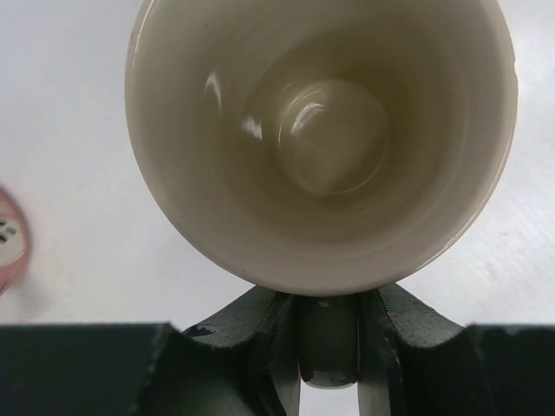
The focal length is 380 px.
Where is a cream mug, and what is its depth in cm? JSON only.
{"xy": [320, 110], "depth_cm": 15.4}
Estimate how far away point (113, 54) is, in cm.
23.6
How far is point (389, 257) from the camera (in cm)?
9.3
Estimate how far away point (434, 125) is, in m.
0.114
